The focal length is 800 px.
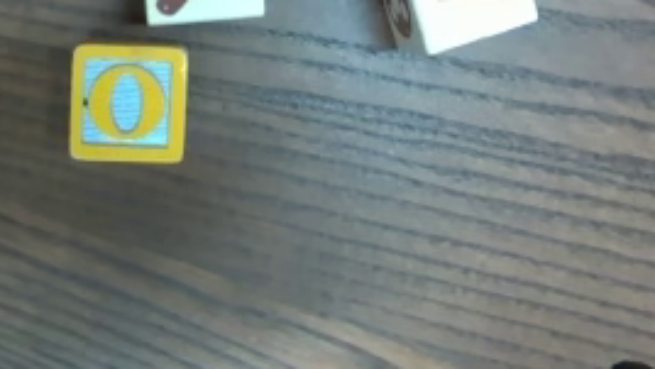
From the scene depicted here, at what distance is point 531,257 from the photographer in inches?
10.17

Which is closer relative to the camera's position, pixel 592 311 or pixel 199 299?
pixel 199 299

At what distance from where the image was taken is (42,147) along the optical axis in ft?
0.741

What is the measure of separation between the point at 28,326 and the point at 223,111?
0.295 ft

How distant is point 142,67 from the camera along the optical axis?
0.645 ft

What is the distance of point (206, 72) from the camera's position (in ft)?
0.753

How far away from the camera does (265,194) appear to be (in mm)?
240

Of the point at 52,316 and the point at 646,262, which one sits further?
the point at 646,262

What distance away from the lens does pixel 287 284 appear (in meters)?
0.247

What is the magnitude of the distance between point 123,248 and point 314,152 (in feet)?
0.210

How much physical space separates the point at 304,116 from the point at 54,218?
0.265 feet

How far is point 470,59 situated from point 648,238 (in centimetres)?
7.8

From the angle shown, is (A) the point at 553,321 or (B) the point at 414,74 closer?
(B) the point at 414,74

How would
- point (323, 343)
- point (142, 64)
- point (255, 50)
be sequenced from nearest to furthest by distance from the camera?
1. point (142, 64)
2. point (255, 50)
3. point (323, 343)

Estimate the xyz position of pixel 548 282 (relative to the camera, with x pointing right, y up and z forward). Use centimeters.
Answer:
(6.5, -2.9, 26.1)

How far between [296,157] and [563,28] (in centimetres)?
8.5

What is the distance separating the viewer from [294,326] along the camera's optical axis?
9.87 inches

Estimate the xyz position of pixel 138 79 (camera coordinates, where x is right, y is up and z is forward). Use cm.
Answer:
(-4.8, 2.7, 19.7)

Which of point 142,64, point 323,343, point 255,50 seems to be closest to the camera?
point 142,64

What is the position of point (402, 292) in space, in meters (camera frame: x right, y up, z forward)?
(0.021, -0.032, 0.254)

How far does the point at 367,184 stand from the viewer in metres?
0.245

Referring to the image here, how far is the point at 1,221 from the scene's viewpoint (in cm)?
22.8
